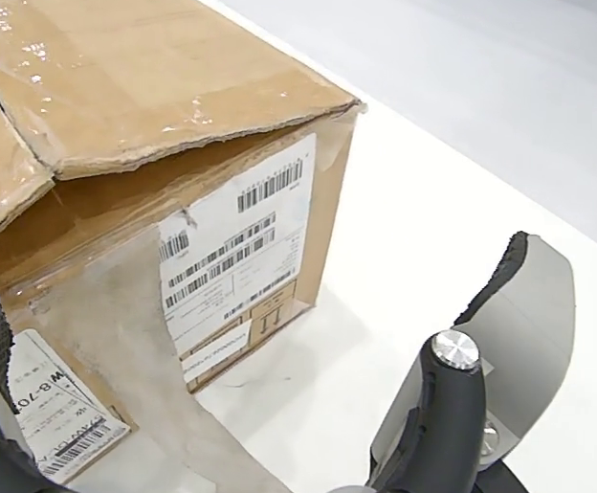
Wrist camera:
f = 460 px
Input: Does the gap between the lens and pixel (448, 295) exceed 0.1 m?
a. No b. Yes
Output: b
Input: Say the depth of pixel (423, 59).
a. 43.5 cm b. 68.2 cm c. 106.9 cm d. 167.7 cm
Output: d
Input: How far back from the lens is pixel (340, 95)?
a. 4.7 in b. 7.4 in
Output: b
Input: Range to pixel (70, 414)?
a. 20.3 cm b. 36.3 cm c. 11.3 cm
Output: a
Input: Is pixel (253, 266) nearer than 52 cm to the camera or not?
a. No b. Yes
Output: b
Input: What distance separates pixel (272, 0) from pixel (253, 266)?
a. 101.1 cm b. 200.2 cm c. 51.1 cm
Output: b
